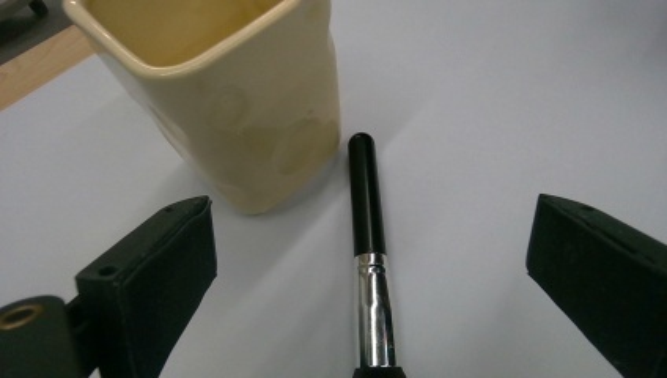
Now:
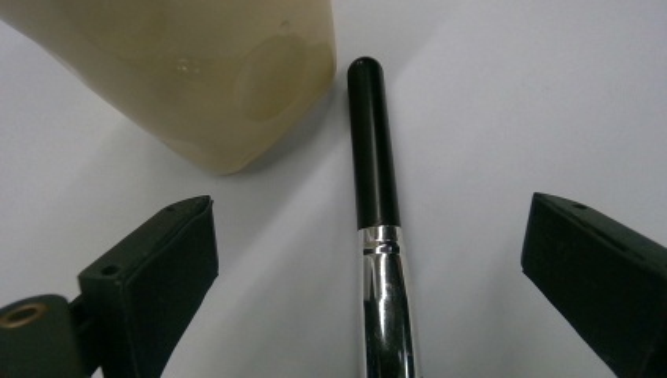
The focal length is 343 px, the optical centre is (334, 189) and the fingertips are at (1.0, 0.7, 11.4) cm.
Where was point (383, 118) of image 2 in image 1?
[374, 177]
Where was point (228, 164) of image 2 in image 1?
[257, 206]
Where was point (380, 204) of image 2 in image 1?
[372, 236]
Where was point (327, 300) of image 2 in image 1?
[330, 311]
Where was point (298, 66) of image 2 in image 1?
[314, 139]
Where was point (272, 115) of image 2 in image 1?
[293, 172]
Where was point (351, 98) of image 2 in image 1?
[351, 161]
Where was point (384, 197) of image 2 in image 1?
[375, 232]
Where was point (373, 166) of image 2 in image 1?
[366, 210]
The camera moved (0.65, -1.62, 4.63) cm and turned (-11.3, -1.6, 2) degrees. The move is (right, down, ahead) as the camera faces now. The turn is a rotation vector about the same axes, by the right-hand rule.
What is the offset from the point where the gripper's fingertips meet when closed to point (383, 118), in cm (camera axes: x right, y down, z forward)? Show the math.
Same point in image 1: (374, 177)
Lens distortion: small
With the camera's turn undone = (374, 177) rotated by (11.3, 1.6, -2) degrees = (383, 106)
Disparity in y = 106 - 118 = -12 px
Pixels from centre = 106 - 189 = -83 px
Depth = (focal length * move down - pixels from centre * move ahead) / disparity = (343 * (-1.62) - (-83) * 4.63) / (-12) = (-555.66 - (-384.29)) / (-12) = -171.37 / (-12) = 14.3 cm
Right of the camera = (x - centre x) * depth / focal length = (383 - 334) * 14.3 / 343 = 2.0 cm
Down from the camera = (y - centre y) * depth / focal length = (118 - 189) * 14.3 / 343 = -3.0 cm
From the fingertips = (right, down, depth) - fingertips = (2.0, -3.0, 14.3) - (1.0, 0.7, 11.4) = (1.0, -3.7, 2.9) cm
If I closed now, would that point be between the fingertips? no
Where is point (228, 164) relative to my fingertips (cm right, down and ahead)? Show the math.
Same point in image 1: (257, 206)
Lens distortion: small
With the camera's turn undone = (257, 206) rotated by (11.3, 1.6, -2) degrees = (266, 141)
Disparity in x = 266 - 228 = 38 px
Pixels from centre = 266 - 334 = -68 px
Depth = (focal length * move right - pixels from centre * move ahead) / disparity = (343 * 0.65 - (-68) * 4.63) / 38 = (222.95 - (-314.84)) / 38 = 537.79 / 38 = 14.2 cm
Right of the camera = (x - centre x) * depth / focal length = (228 - 334) * 14.2 / 343 = -4.4 cm
Down from the camera = (y - centre y) * depth / focal length = (164 - 189) * 14.2 / 343 = -1.0 cm
From the fingertips = (right, down, depth) - fingertips = (-4.4, -1.0, 14.2) - (1.0, 0.7, 11.4) = (-5.4, -1.7, 2.8) cm
If I closed now, would that point be between the fingertips? no
